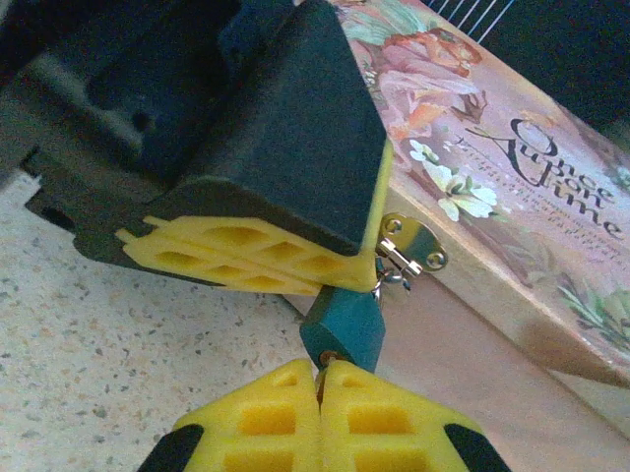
Depth reading at pixel (500, 125)?
Answer: Around 18.3 cm.
Find the distance between pixel (440, 18) and the camera.
Answer: I'd say 24.6 cm.
Is pixel (291, 320) nearer the camera than pixel (339, 199), or is it the reverse?
Answer: Looks like pixel (339, 199).
I'm trying to figure out if pixel (353, 150) or pixel (26, 400) is closer to the camera. Which?
Answer: Closer: pixel (353, 150)
How far does pixel (555, 136) lie from the point of view of this shot?
Answer: Roughly 20.3 cm from the viewpoint.
